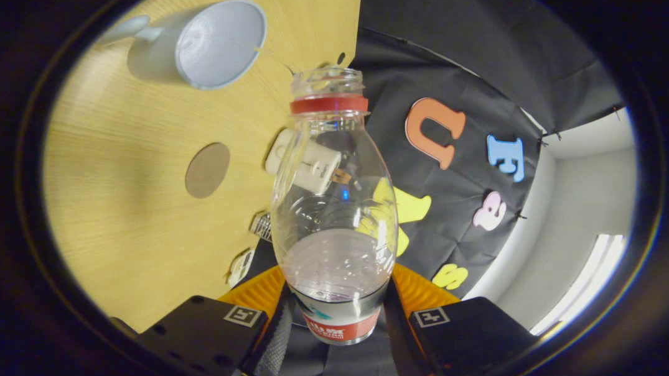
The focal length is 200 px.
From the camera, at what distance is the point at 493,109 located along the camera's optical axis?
0.803m

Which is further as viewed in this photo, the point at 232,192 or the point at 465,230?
the point at 465,230

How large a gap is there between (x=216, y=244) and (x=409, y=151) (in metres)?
0.817

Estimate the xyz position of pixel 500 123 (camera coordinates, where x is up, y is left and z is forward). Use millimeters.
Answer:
(424, -955, 829)

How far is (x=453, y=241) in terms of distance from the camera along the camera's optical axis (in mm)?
903

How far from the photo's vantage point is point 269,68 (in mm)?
329

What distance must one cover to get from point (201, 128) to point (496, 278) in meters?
1.922

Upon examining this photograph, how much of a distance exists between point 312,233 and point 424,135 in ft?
2.912

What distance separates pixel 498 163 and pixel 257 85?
1202 millimetres

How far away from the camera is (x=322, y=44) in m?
0.435

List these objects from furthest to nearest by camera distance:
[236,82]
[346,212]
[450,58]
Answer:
[450,58] > [236,82] > [346,212]

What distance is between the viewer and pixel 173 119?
0.646ft

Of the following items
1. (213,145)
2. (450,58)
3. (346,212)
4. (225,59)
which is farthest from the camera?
(450,58)

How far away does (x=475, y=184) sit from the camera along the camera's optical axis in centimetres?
87.3

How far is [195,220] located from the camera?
1.151ft

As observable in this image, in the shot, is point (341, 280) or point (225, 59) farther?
point (225, 59)

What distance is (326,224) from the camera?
8.4 centimetres

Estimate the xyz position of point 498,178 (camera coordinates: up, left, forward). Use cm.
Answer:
(5.8, -92.4, 88.1)

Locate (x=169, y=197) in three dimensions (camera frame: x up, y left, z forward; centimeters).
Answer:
(-2.0, 27.4, 25.6)

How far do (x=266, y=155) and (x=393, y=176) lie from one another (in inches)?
20.69

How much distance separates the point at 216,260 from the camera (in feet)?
1.649

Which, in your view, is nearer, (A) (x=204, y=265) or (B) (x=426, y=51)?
(A) (x=204, y=265)

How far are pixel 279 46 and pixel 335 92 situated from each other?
376 millimetres
